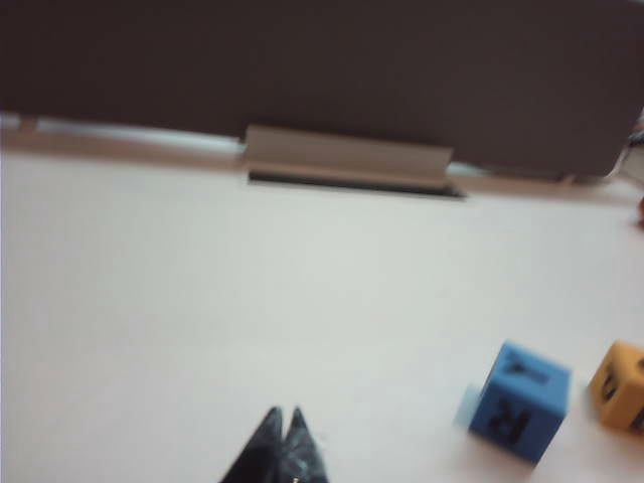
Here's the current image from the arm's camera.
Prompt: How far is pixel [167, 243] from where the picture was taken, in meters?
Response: 0.49 meters

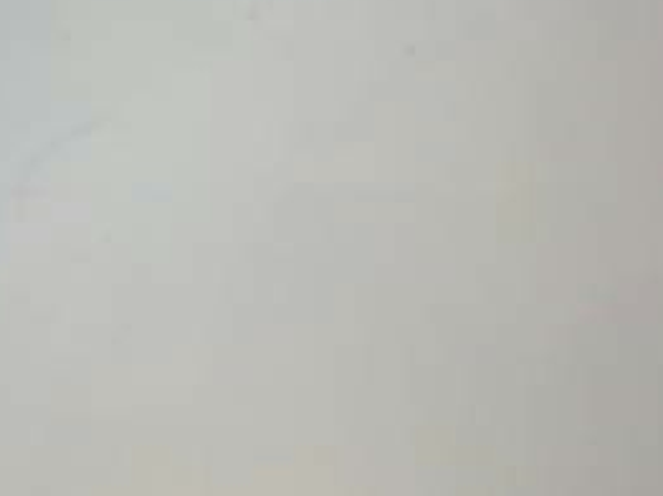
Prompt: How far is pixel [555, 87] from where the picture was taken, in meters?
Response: 0.25 meters

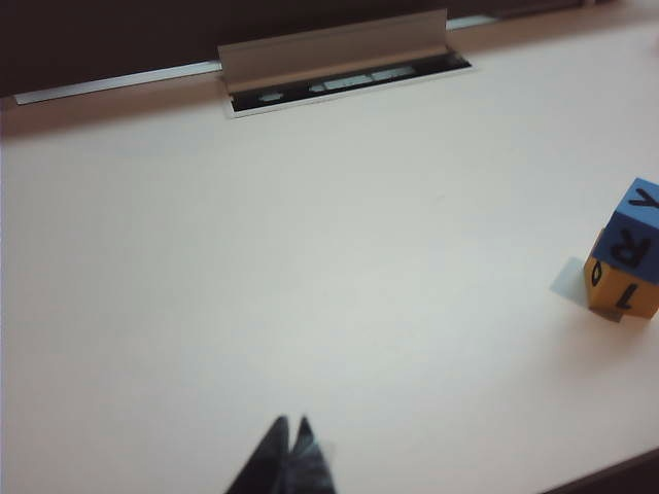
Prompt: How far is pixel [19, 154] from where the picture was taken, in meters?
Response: 0.61 meters

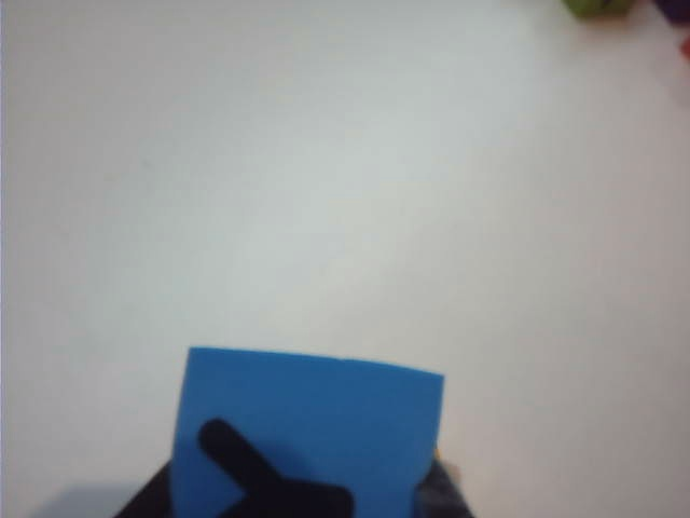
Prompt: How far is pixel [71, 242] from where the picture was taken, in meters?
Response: 0.27 meters

